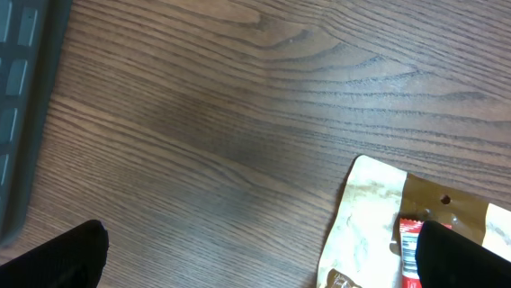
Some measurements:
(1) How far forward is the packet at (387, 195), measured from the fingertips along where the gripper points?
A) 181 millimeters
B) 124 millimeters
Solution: B
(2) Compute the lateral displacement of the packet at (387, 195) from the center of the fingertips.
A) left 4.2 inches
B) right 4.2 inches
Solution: B
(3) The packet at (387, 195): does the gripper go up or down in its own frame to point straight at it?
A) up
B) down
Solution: B
